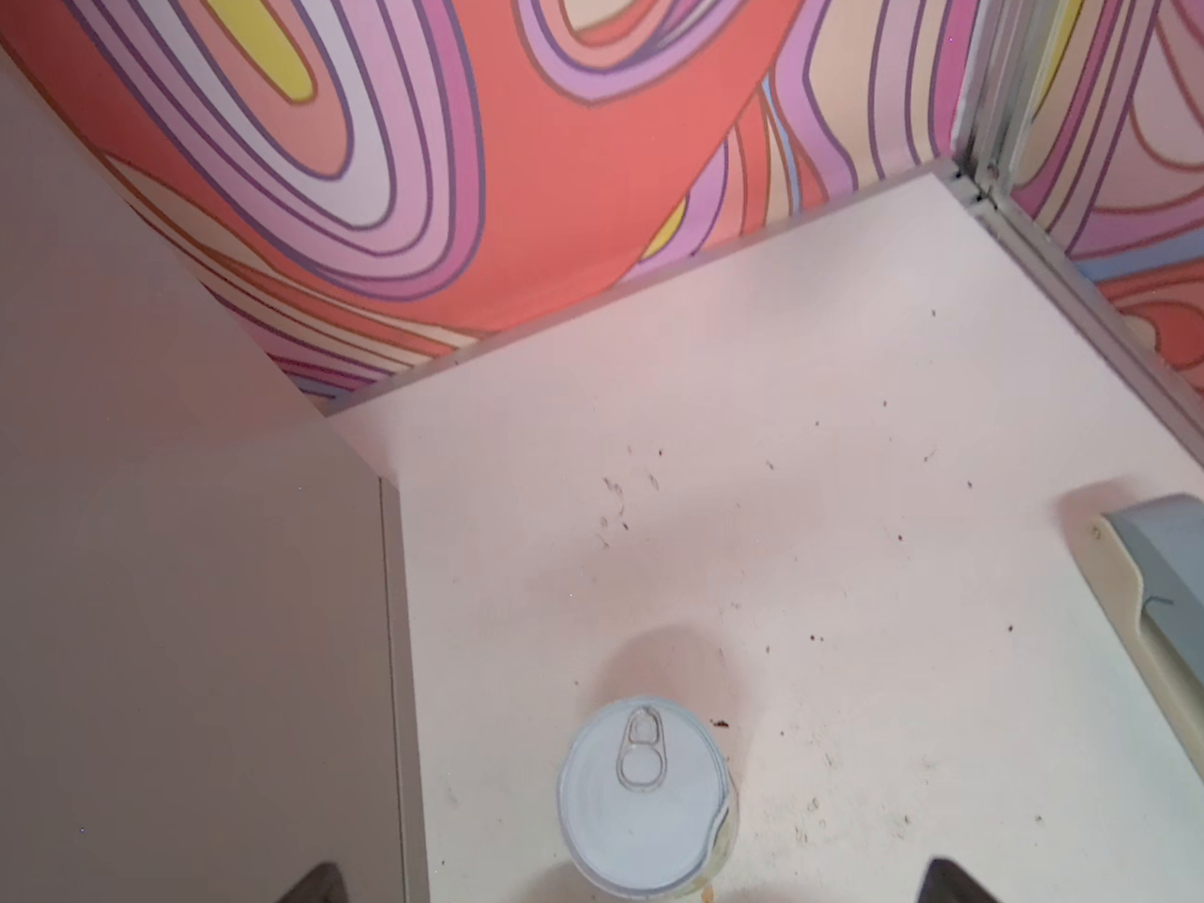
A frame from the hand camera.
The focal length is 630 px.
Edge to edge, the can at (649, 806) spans 76 millimeters.
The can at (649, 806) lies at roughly 263 millimeters from the camera.
